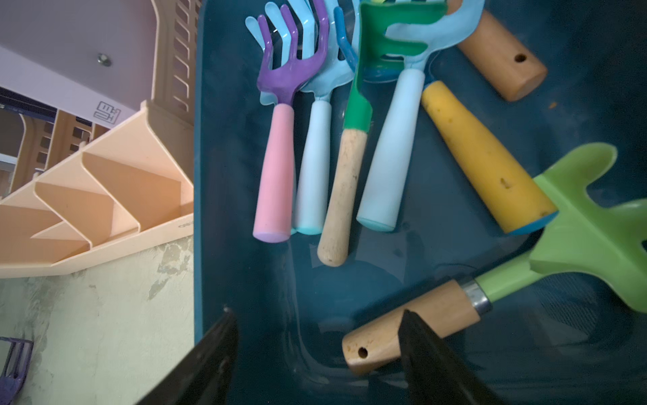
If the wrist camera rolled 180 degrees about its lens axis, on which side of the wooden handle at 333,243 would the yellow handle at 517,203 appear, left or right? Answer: left
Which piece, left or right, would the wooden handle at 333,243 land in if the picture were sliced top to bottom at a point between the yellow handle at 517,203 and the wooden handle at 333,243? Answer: left
